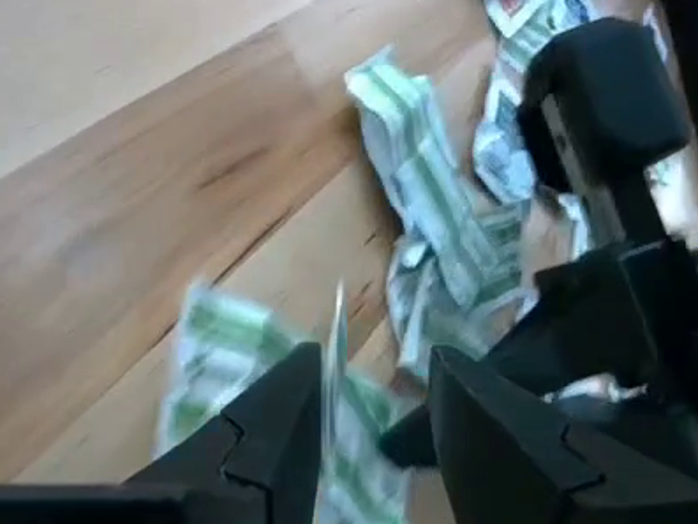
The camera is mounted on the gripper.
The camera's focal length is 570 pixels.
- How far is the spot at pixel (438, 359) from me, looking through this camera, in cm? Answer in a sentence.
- The z-distance from the camera to the spot at pixel (438, 359) is 9.7 cm.
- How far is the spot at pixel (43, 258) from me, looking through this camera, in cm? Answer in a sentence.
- The z-distance from the camera to the spot at pixel (43, 258) is 10.6 cm.
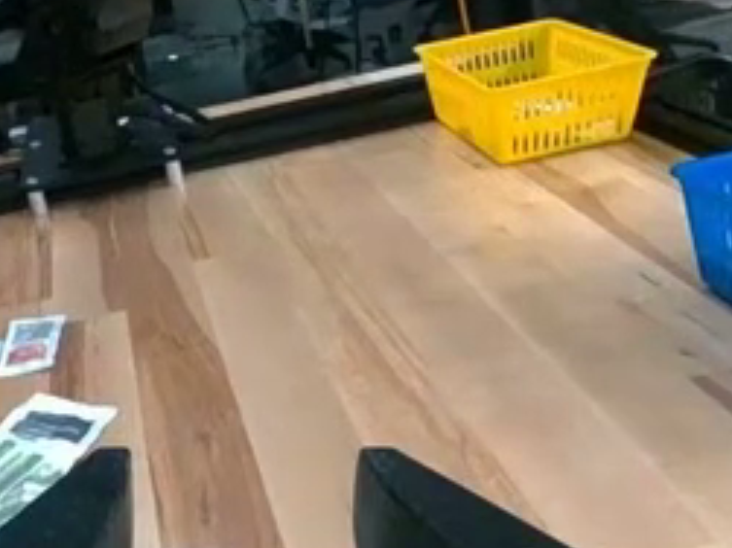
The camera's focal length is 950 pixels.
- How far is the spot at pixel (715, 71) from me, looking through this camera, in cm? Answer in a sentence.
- The z-distance from the camera to the spot at pixel (715, 71) is 69.3 cm.
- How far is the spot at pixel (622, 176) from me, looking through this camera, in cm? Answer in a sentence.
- The z-distance from the camera to the spot at pixel (622, 176) is 62.1 cm.
